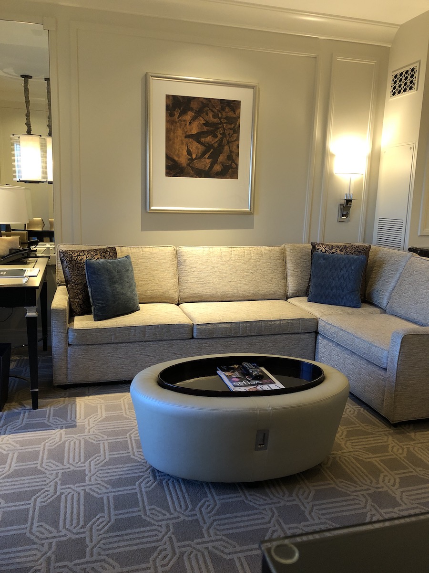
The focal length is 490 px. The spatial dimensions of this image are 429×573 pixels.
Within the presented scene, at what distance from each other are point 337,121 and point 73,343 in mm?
2929

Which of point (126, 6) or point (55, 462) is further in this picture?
point (126, 6)

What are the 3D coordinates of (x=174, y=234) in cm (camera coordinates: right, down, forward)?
(-34, -44, 411)

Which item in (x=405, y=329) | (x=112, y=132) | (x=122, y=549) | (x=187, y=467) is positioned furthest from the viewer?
(x=112, y=132)

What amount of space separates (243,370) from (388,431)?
0.94 metres

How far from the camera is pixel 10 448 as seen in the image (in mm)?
2436

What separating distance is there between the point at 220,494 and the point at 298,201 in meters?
2.86

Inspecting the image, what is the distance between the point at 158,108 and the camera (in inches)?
153

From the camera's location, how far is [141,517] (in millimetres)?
1934

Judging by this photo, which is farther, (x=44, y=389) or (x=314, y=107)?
(x=314, y=107)

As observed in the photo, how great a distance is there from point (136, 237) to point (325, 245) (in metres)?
1.55

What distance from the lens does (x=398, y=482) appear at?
2225 millimetres

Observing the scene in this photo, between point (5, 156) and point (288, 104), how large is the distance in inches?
91.5

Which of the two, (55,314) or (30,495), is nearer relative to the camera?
(30,495)

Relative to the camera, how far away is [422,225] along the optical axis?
4.06 m

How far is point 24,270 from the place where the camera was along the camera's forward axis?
3.17 meters

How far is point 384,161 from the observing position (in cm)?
438

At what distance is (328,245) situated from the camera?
4.01m

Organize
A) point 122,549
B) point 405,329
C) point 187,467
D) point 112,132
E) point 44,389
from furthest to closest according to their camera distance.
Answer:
point 112,132 → point 44,389 → point 405,329 → point 187,467 → point 122,549

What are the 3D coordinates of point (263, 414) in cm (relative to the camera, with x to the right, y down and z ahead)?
(20, 53, 203)

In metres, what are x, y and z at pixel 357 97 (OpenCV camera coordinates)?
(1.26, -1.66, 4.31)

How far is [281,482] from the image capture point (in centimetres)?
221

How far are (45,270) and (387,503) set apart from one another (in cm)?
263
